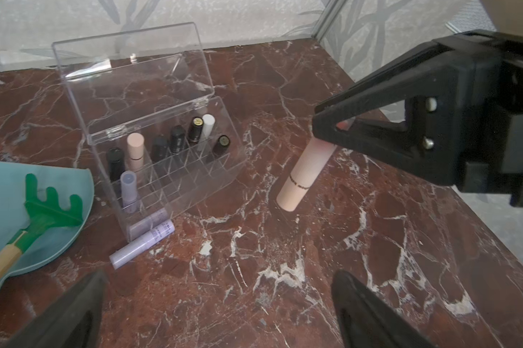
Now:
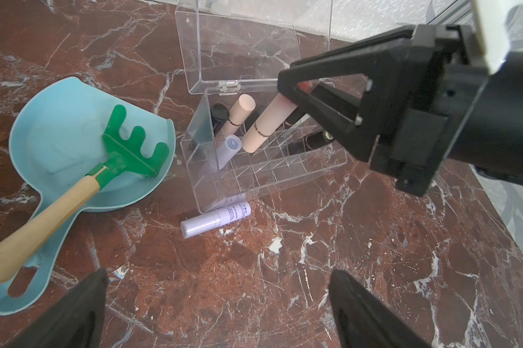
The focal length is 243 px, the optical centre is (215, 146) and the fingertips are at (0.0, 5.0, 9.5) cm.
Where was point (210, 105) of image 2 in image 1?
[102, 152]
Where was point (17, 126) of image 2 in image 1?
out of view
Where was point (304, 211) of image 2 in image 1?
[230, 210]
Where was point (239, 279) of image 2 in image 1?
[174, 289]
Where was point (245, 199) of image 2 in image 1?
[167, 218]
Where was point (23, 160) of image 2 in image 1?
out of view
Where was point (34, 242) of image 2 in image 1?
out of view
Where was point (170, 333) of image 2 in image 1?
out of view
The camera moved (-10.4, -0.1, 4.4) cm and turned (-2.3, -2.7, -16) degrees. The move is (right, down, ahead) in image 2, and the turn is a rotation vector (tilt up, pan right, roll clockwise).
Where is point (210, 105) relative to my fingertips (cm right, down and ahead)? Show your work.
Match in image 1: (102, 152)
Lens distortion: small
With the camera's turn undone = (102, 152) rotated by (2.3, 2.7, 16) degrees = (119, 113)
Parallax in x = 119 − 210 = -91 px
Pixels from centre = 119 − 215 = -96 px
Depth = (focal length × move right − pixels from centre × move ahead) ÷ parallax = (243 × (-10.4) − (-96) × 4.4) ÷ (-91) = (-2527.2 − (-422.4)) ÷ (-91) = -2104.8 ÷ (-91) = 23.1 cm
Right of the camera ≈ -0.5 cm
Down from the camera ≈ -3.7 cm
From the fingertips = (right, down, depth) − fingertips = (-0.5, -3.7, 23.1) − (0.0, 5.0, 9.5) = (-0.5, -8.7, 13.6) cm
Would the fingertips close on that exact spot? no
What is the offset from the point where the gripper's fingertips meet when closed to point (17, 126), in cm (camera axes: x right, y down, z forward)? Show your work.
Match in image 1: out of view, so can't triangulate
Depth by eye ≈ 22.2 cm
Right of the camera ≈ -18.2 cm
Down from the camera ≈ -1.7 cm
From the fingertips = (right, down, depth) − fingertips = (-18.2, -1.7, 22.2) − (0.0, 5.0, 9.5) = (-18.2, -6.7, 12.7) cm
Would the fingertips close on that exact spot? no
